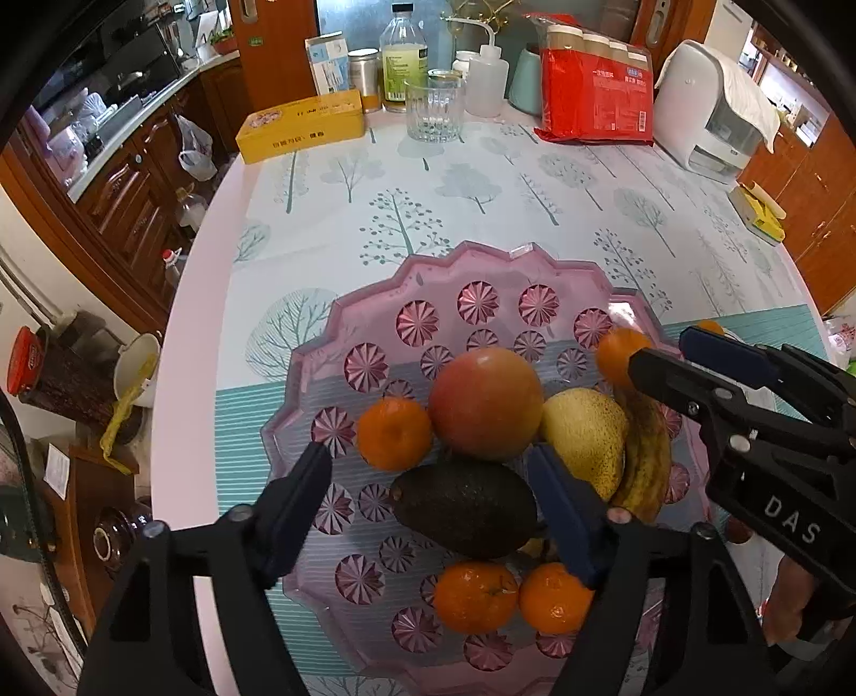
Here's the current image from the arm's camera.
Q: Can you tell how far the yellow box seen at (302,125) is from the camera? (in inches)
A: 13 in.
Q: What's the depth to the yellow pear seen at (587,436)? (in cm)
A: 15 cm.
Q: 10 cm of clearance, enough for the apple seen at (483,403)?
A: Yes.
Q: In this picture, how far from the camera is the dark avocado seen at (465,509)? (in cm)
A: 15 cm.
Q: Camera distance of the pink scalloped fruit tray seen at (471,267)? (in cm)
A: 20 cm.
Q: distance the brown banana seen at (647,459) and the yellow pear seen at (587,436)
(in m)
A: 0.05 m.
